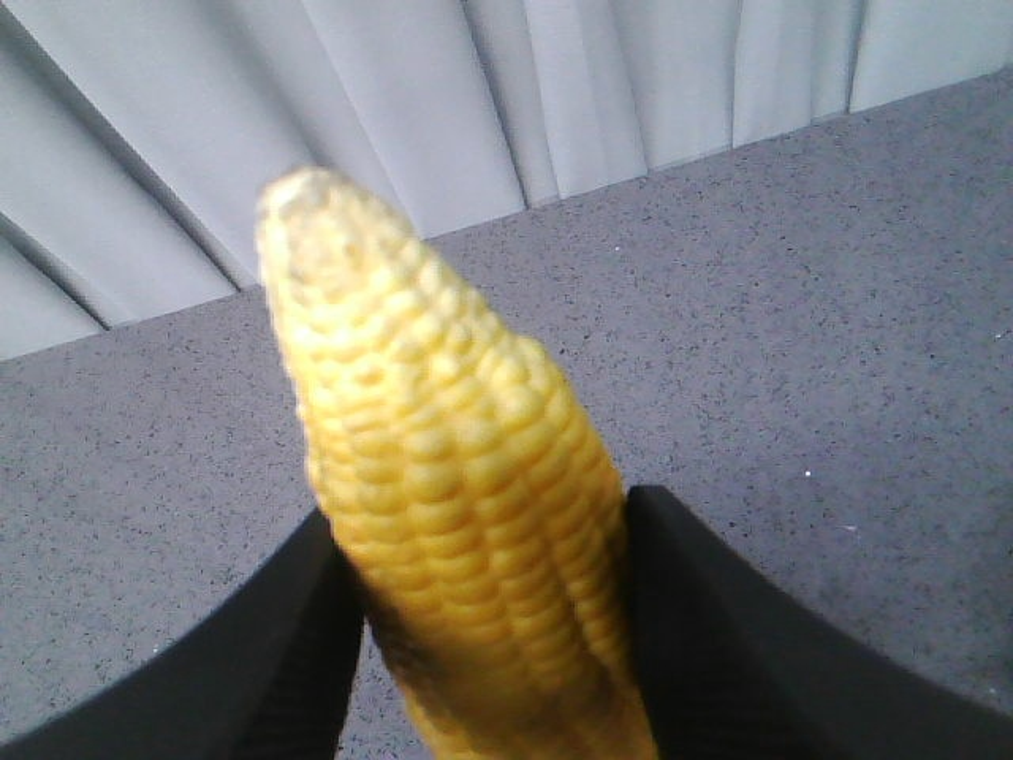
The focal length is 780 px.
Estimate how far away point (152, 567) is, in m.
0.535
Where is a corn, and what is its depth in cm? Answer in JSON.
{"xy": [466, 482], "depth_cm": 9.3}
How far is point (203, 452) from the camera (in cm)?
57.4
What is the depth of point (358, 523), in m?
0.097
